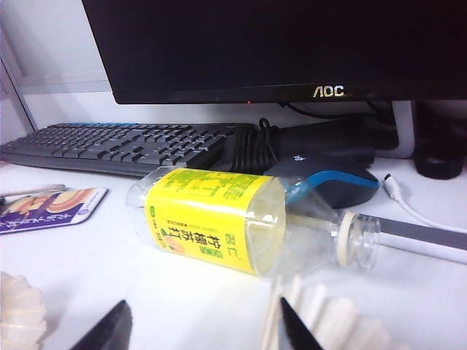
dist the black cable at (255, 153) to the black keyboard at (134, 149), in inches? 6.5 inches.
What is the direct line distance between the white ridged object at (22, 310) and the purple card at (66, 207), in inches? 6.4 inches.
